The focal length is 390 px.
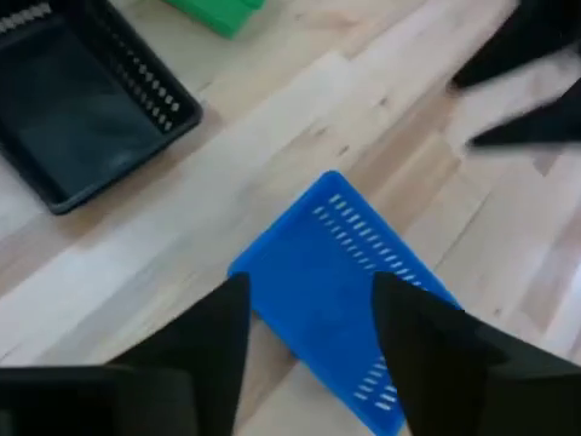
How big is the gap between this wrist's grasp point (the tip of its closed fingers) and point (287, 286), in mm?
204

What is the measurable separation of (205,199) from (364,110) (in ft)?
0.61

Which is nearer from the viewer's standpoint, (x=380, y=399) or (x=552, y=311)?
(x=380, y=399)

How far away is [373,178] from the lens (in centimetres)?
36.9

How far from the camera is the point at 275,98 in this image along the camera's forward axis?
35.3cm

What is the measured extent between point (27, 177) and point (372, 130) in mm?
291

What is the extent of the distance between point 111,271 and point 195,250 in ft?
0.20

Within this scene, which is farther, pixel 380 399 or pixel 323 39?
pixel 323 39

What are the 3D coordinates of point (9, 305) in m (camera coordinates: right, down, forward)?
(-0.180, 0.056, 0.241)

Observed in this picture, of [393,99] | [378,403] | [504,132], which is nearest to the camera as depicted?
[504,132]

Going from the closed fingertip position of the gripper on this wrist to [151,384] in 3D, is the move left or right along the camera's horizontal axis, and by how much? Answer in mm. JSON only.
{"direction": "left", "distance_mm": 21}

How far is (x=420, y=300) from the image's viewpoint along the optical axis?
3.35 inches

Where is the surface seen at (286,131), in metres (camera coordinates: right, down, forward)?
(-0.004, -0.077, 0.349)

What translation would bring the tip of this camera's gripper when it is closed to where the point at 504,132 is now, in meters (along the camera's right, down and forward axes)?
(0.115, -0.068, 0.116)

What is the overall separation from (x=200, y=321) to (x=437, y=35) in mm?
484

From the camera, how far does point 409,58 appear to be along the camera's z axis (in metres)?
0.43

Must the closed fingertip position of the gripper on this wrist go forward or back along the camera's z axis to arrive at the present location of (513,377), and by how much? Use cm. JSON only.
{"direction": "back", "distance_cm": 5.6}

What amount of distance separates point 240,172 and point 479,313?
10.22 inches

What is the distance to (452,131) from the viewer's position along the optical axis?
1.391 ft

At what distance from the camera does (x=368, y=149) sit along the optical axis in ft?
1.24

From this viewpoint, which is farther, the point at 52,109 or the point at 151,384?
the point at 52,109

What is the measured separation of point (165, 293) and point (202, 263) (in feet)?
0.11

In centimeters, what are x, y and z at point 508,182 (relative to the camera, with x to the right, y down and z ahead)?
(23.8, -3.9, 43.5)

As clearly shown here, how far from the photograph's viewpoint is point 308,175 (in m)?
0.34

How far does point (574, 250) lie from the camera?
445mm

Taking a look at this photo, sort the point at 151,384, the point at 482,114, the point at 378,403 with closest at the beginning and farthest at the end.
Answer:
the point at 151,384
the point at 378,403
the point at 482,114

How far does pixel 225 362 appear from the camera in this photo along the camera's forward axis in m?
0.07
